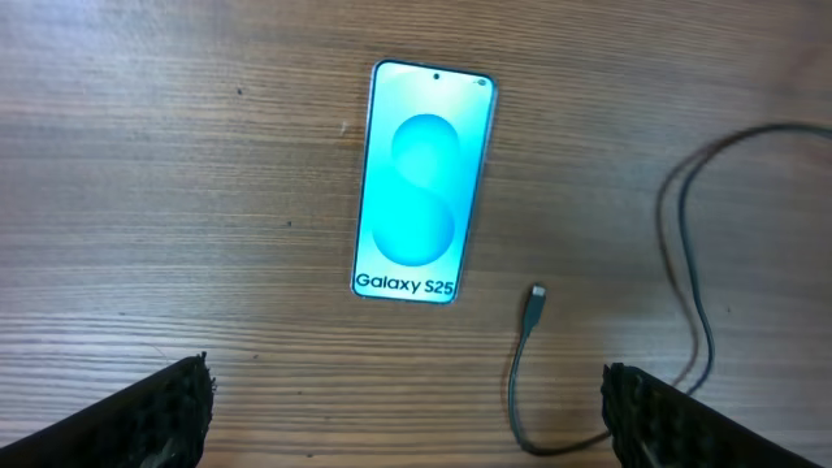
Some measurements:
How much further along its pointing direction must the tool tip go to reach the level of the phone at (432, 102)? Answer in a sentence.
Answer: Only counting the approach direction, the phone at (432, 102) is forward of the fingertip plane by 176 mm.
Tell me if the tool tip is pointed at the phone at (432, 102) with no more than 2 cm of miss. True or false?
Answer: False.
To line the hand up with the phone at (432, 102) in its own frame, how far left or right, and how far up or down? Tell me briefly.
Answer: You'd move 9 mm right and 35 mm up.
